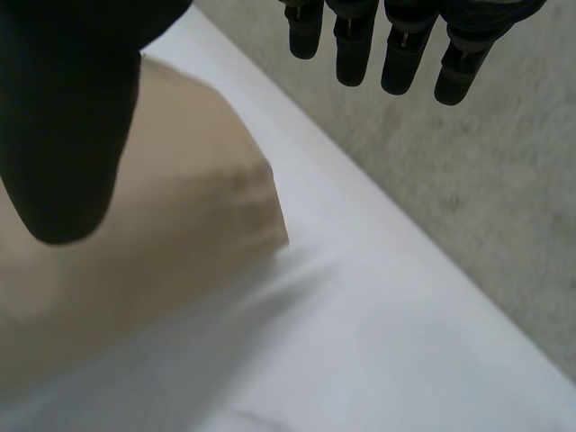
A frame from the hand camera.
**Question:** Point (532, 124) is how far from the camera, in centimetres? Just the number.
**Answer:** 52.0

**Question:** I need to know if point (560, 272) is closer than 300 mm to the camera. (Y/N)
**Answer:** N.

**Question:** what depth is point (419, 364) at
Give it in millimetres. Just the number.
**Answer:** 318

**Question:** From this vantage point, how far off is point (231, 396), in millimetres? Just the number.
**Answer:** 192

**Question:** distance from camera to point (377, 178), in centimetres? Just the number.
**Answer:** 65.6

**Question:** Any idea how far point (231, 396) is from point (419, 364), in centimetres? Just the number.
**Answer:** 20.0

